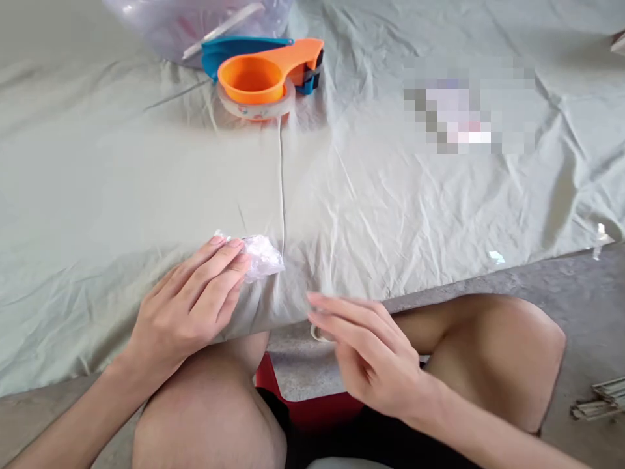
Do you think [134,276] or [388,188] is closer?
[134,276]

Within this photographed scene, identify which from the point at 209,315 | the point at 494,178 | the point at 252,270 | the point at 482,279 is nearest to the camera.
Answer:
the point at 209,315

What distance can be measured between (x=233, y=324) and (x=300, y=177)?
258mm

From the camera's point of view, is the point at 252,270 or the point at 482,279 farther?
the point at 482,279

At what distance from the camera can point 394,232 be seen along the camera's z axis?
0.953 ft

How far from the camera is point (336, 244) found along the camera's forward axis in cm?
27.2

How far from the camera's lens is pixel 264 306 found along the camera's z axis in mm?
238

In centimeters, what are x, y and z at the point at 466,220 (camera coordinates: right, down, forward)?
(22.4, -2.7, 31.4)

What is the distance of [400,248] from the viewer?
0.942ft

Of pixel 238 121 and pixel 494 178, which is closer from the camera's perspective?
pixel 238 121

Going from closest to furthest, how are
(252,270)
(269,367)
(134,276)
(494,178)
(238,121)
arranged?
(252,270) → (134,276) → (238,121) → (494,178) → (269,367)

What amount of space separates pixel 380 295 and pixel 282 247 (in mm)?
148

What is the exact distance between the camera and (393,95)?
13.62 inches

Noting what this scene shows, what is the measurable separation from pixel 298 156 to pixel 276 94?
3.78 inches

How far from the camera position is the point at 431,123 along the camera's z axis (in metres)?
0.35

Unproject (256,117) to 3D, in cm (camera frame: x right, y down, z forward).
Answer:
(-7.3, -20.2, 26.6)

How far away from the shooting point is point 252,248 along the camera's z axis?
0.20 metres

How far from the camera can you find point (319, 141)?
11.88 inches

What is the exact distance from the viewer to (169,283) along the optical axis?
0.532ft

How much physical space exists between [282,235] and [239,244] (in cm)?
7.4

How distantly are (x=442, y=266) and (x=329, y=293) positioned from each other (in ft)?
0.54

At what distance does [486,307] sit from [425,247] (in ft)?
0.60

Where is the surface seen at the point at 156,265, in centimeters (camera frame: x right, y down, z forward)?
(-18.3, 4.9, 23.0)
